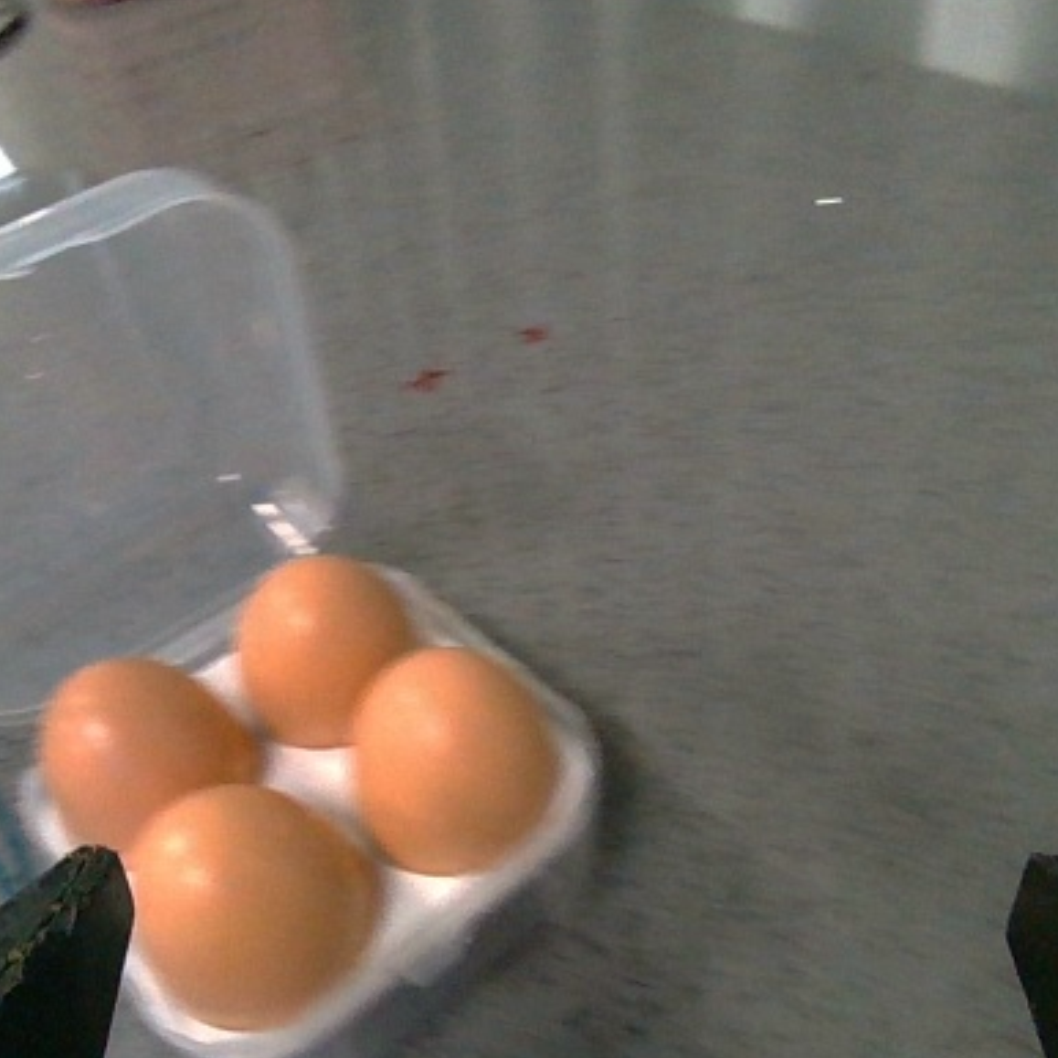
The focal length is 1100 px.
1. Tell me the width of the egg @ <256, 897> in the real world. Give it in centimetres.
Roughly 4.3 cm.
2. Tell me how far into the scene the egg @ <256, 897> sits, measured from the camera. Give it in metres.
Approximately 0.179 m.
